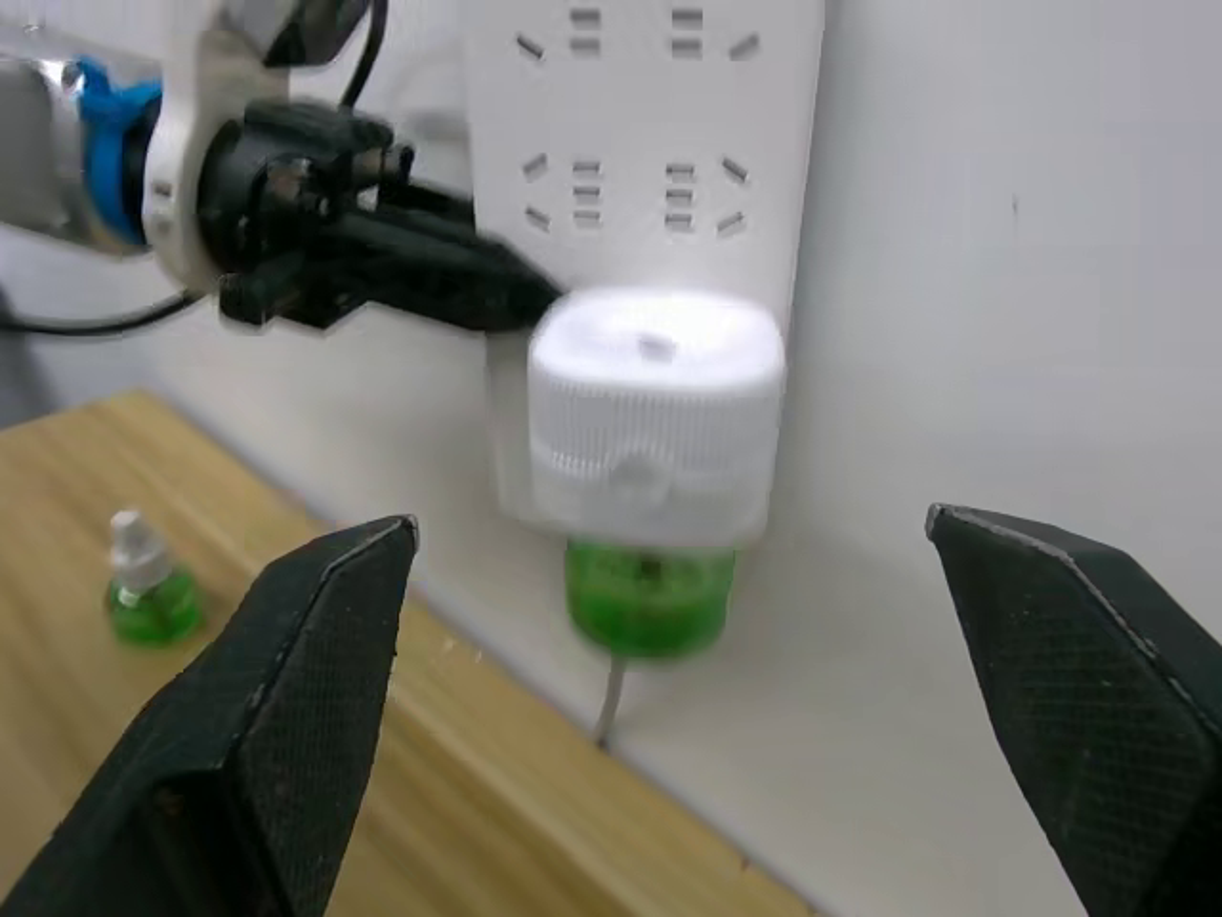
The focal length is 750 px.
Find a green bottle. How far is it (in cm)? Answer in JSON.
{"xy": [642, 602], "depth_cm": 22.1}
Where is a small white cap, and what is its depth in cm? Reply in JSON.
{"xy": [142, 562], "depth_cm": 38.5}
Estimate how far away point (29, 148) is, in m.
0.199
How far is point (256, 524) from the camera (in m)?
0.498
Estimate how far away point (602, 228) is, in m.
0.193
